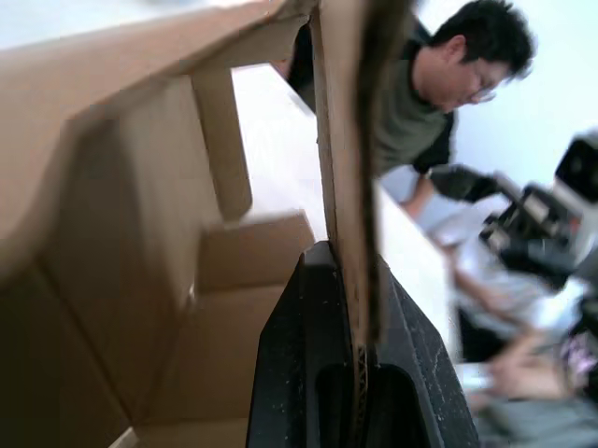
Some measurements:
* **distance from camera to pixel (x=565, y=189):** 25.8 cm.
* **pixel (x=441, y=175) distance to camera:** 28.0 cm.
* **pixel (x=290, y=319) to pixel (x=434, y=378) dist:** 2.7 cm.
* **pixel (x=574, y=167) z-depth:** 25.1 cm.
